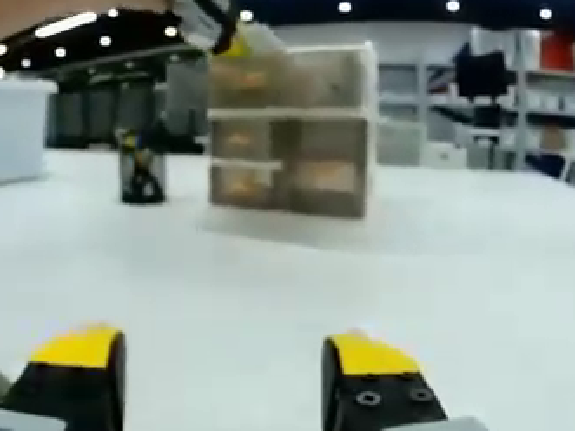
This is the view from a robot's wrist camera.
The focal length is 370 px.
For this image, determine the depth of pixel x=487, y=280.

0.29 m.

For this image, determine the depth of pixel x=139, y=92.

4.99 m.

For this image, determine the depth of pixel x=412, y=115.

4.85 m.

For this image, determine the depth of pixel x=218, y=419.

0.15 m.

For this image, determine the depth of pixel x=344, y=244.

0.40 m.

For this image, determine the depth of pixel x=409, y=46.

4.85 m.

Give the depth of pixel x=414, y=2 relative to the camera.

Looks like 4.41 m.

